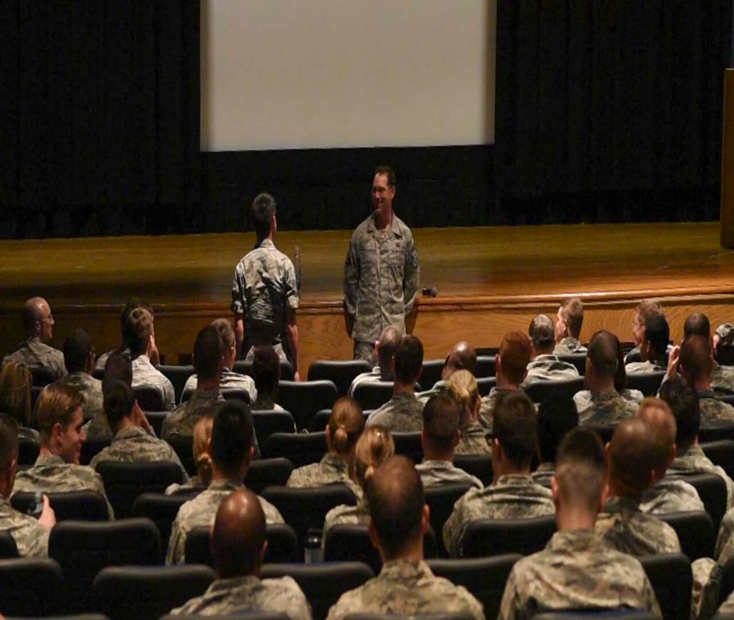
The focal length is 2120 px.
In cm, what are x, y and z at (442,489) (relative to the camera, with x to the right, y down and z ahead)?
(27, 65, 765)

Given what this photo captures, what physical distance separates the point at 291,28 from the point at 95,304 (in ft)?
24.1

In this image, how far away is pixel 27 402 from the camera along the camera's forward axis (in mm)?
9364

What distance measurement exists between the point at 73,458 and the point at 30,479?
8.5 inches

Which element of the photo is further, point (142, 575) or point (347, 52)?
point (347, 52)

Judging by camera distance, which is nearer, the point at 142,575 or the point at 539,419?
the point at 142,575

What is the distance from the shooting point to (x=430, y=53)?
22570 mm

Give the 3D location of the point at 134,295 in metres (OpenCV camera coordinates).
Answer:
(-1.77, -0.11, 16.17)

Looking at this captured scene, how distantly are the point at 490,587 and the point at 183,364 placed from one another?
9.48m

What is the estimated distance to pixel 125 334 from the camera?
11.5 m

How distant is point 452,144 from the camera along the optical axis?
2310cm

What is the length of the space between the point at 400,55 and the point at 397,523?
17117mm

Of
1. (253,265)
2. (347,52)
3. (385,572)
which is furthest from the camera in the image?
(347,52)

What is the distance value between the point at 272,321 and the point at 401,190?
9900 millimetres

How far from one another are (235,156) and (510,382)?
13024 millimetres

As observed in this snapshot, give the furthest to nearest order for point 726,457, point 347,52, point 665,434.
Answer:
1. point 347,52
2. point 726,457
3. point 665,434

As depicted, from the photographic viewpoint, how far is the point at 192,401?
9.75 meters

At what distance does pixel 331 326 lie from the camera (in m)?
15.2

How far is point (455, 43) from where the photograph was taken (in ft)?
74.6

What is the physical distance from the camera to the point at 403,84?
886 inches

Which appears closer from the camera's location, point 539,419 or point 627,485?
point 627,485

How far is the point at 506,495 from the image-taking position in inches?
284

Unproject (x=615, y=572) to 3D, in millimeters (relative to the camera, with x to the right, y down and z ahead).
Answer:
(655, 693, 5609)
